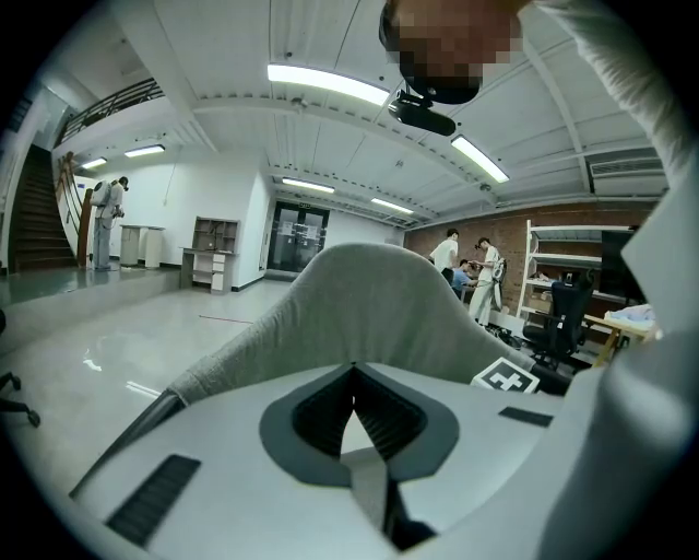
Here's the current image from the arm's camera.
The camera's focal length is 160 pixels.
how far away is the spot at pixel (216, 181) from the camera in this shot
I need it in feet.
7.7
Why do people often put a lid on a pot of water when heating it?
A lid keeps heat and steam in, so the water boils faster and uses less energy.
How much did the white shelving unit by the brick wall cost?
I can't tell from the photo.
Estimate the camera's range to the spot at pixel (216, 277). I need it in feet.
7.5
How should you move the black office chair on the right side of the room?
Hold it by its backrest and roll it slowly on its wheels, keeping clear of the people and the shelves.
Compute the depth of the spot at pixel (203, 296) in camera coordinates. I need it in feet.
6.8
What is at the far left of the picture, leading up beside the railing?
A staircase
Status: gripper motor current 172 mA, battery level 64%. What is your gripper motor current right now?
My gripper motor current is 172 mA.
What depth does the camera see the backrest at (370, 302) at? I need it in feet.
1.0
